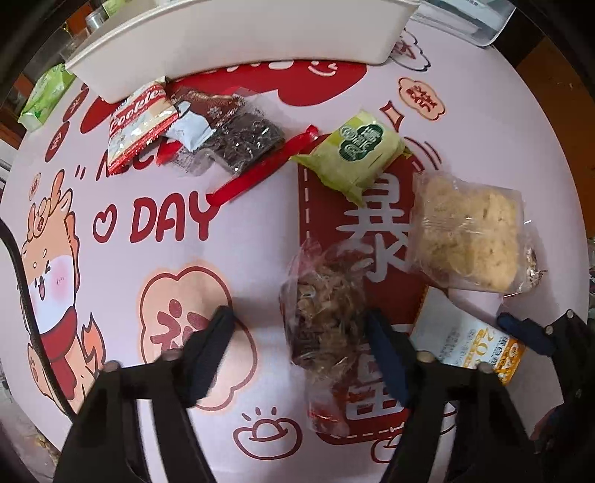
How much more depth does point (121, 327) have than point (393, 352)?
0.039 meters

Find the depth of point (219, 415).
0.113 meters

Is point (327, 412) more distant from the camera than 0.06 meters? (yes/no)
Yes

